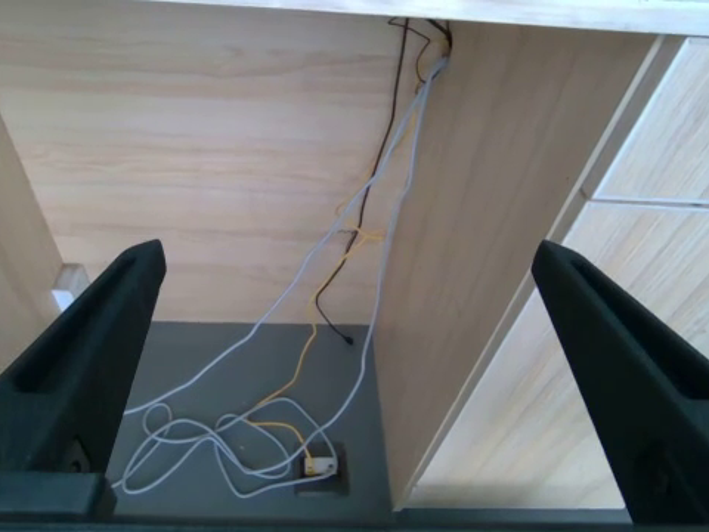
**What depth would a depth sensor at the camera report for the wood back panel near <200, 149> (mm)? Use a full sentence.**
In this image, the depth of the wood back panel near <200, 149> is roughly 880 millimeters.

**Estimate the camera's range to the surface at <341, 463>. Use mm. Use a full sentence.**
The depth of the surface at <341, 463> is 1029 millimeters.

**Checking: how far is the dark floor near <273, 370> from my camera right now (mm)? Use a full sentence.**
The dark floor near <273, 370> appears at a camera distance of 1139 millimeters.

